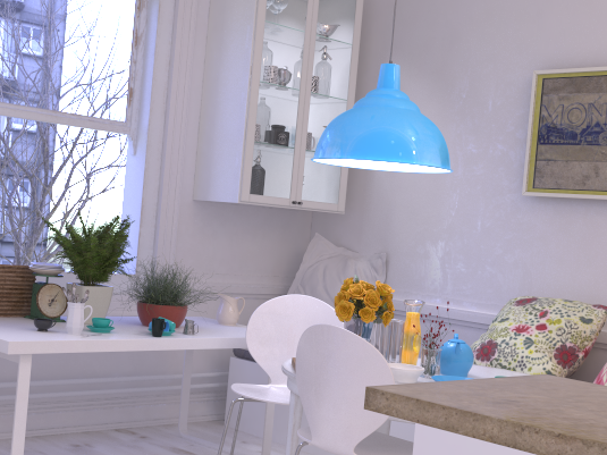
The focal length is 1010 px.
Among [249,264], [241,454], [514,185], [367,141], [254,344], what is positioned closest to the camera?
[367,141]

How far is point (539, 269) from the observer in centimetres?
507

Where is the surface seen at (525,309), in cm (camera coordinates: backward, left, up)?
(-477, -105, -39)

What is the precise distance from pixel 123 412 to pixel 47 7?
214 centimetres

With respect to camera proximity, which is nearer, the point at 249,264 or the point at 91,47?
the point at 91,47

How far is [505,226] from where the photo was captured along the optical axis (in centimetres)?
523

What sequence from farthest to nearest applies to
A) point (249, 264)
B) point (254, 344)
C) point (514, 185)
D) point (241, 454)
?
point (249, 264), point (514, 185), point (241, 454), point (254, 344)

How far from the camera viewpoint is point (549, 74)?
5026mm

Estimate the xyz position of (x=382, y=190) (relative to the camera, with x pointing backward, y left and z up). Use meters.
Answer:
(-5.84, -0.46, 0.22)

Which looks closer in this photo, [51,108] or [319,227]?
[51,108]

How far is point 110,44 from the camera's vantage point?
17.4 ft

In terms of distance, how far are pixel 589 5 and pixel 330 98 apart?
4.91 ft

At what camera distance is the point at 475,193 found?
537 centimetres

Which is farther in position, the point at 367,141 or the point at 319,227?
the point at 319,227

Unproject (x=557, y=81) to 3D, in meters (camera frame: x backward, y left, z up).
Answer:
(-4.99, -1.25, 0.72)

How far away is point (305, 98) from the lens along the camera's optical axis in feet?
18.3

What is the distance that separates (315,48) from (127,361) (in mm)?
2005

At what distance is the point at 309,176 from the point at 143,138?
945 mm

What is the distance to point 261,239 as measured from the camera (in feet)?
19.5

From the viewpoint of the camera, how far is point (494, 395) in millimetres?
2031

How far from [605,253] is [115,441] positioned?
2.55 m

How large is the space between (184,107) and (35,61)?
33.6 inches

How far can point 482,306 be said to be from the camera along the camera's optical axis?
5.29 meters
